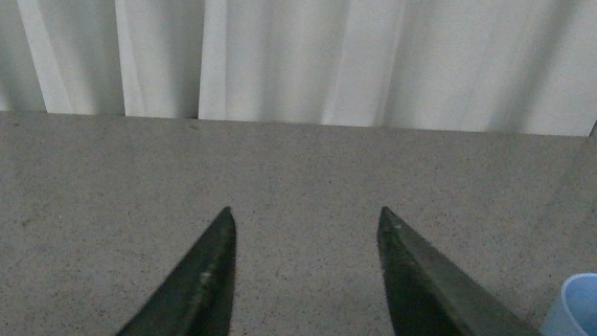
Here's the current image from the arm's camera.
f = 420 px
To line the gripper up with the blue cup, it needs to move 20.9 cm right.
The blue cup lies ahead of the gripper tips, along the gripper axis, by 10.8 cm.
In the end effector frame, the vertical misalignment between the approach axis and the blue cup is 19.5 cm down.
